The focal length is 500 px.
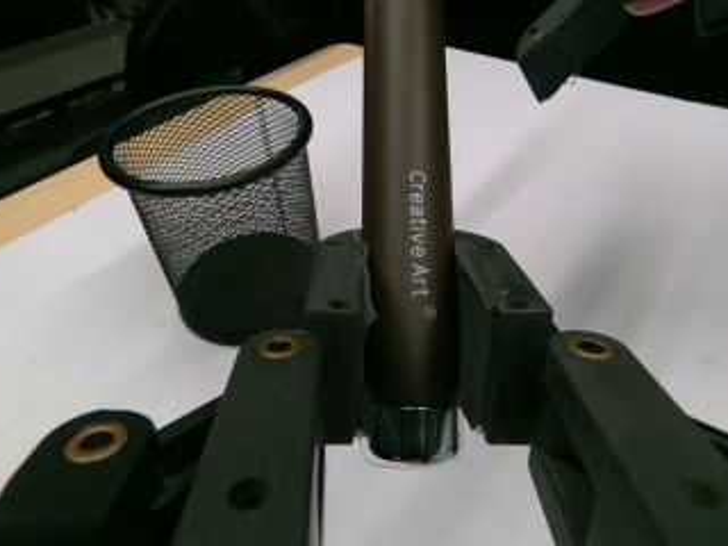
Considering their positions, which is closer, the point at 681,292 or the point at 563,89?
the point at 681,292

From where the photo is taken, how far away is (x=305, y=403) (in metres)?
0.06

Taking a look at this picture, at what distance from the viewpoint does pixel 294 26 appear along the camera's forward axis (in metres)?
0.65

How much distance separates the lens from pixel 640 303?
10.20 inches

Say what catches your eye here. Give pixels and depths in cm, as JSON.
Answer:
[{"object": "brown brush handle", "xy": [406, 205], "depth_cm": 9.0}]

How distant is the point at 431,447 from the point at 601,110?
411 mm

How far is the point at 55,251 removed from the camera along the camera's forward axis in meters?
0.32

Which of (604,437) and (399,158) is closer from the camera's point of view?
(604,437)

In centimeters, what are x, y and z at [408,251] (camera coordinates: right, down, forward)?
(0.8, -0.4, 8.7)

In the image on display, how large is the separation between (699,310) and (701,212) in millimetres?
91

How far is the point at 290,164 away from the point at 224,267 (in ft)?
0.18

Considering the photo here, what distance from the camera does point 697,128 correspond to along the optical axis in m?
0.38

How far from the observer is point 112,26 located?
1.42 metres

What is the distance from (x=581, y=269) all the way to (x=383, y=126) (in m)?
0.22

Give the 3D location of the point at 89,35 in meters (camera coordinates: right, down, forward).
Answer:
(-0.772, -0.671, 1.396)

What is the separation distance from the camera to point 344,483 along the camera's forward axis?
20.0 centimetres

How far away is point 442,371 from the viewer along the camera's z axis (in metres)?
0.09

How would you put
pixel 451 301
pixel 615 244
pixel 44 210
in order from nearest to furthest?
pixel 451 301 → pixel 615 244 → pixel 44 210
